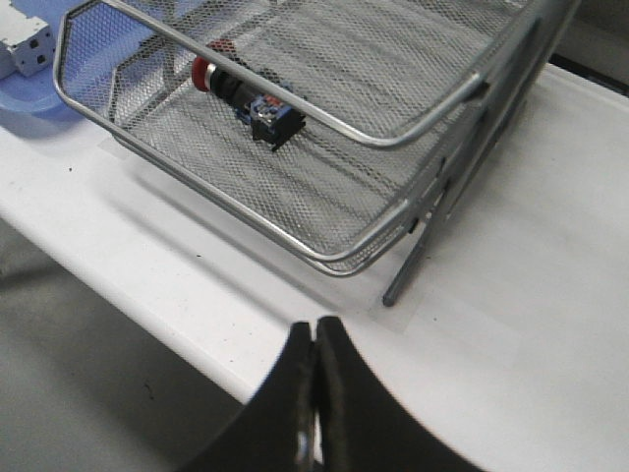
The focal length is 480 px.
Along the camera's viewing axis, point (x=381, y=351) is 34.4 cm out.
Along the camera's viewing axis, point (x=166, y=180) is 41.6 cm out.
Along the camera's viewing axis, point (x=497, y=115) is 29.7 cm out.
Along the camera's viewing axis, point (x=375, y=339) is 34.8 cm out.
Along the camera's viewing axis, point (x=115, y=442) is 95.1 cm out.
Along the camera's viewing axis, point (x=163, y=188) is 41.1 cm out.
